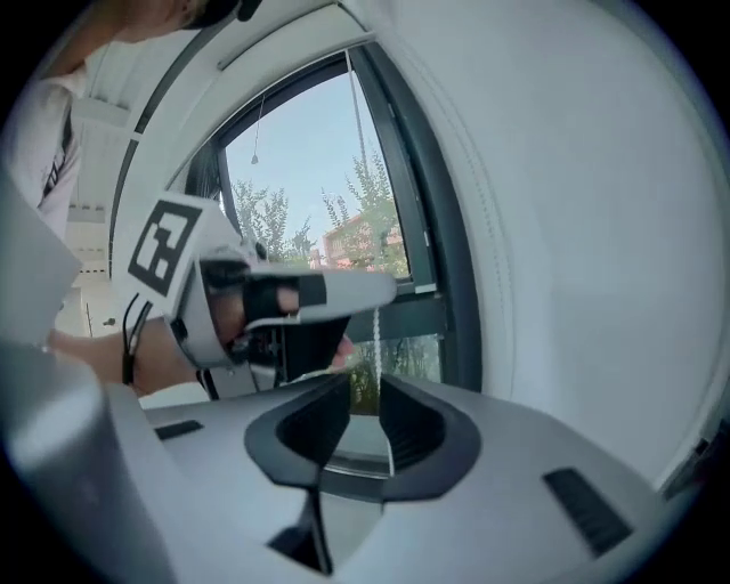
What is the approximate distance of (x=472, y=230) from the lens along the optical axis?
0.19 metres

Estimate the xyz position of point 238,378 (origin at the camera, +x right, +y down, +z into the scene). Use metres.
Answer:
(-0.079, 0.056, 0.087)

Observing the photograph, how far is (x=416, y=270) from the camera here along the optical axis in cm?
26.1

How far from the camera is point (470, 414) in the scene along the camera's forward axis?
0.172 feet

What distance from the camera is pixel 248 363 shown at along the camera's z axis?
9.1 cm

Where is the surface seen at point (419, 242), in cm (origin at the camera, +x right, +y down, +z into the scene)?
(8.4, -7.3, 25.7)

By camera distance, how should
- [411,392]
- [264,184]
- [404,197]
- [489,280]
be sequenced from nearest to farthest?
1. [411,392]
2. [489,280]
3. [404,197]
4. [264,184]

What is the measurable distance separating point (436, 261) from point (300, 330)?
217 millimetres

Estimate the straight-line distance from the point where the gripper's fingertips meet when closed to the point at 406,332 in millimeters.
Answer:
200

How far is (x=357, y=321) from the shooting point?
30.9 centimetres

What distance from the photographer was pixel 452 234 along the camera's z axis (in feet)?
0.69

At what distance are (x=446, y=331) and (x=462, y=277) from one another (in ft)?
0.35

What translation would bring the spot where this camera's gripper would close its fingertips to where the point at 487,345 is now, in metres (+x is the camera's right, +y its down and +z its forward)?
(0.164, 0.019, 0.082)

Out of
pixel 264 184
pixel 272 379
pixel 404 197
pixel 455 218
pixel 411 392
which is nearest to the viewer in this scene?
pixel 411 392

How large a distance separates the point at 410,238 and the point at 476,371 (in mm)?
223

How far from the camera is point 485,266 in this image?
174mm

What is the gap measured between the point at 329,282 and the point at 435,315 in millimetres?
228

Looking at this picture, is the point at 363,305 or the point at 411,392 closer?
the point at 411,392

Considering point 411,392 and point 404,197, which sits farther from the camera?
point 404,197

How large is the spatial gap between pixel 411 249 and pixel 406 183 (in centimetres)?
11.3

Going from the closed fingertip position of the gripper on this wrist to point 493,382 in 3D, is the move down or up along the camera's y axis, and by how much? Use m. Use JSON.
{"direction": "down", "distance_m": 0.066}

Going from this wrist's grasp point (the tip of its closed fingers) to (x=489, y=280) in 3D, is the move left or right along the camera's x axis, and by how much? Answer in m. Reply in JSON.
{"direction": "right", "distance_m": 0.146}

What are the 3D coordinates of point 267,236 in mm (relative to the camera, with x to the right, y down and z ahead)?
(-353, -191, 561)

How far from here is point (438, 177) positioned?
208 millimetres

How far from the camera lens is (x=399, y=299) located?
28.7cm

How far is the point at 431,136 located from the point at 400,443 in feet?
1.17
